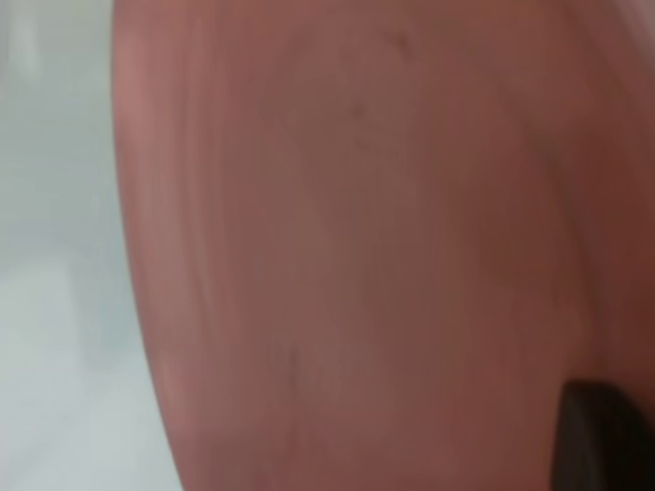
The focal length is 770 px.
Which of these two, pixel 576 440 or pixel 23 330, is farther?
pixel 23 330

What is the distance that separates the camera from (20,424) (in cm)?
36.3

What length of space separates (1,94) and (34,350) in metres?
0.116

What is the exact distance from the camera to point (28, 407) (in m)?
0.363

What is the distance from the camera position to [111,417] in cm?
38.5

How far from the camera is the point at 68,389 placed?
37.1 cm

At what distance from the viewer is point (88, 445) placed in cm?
38.3

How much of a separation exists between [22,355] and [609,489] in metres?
0.316

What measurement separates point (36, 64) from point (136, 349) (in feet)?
0.464

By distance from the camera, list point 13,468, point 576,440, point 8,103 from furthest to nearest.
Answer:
point 13,468, point 8,103, point 576,440

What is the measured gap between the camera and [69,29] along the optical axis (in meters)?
0.333

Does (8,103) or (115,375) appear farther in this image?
(115,375)

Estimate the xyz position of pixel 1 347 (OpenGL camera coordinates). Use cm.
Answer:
(-14.6, -4.6, -35.0)

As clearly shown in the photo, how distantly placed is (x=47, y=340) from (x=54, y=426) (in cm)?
4.4

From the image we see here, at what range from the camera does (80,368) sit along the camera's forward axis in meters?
0.371

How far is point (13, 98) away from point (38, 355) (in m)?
0.117

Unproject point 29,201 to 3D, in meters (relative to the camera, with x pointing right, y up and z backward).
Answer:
(-0.130, 0.019, -0.341)

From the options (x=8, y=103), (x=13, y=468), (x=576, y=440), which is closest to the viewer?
(x=576, y=440)

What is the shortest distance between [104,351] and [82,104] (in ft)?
0.387

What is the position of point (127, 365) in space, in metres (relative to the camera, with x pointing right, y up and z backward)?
(-0.099, -0.059, -0.383)

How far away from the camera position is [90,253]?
360 mm

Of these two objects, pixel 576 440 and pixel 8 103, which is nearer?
pixel 576 440

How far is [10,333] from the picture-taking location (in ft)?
1.151
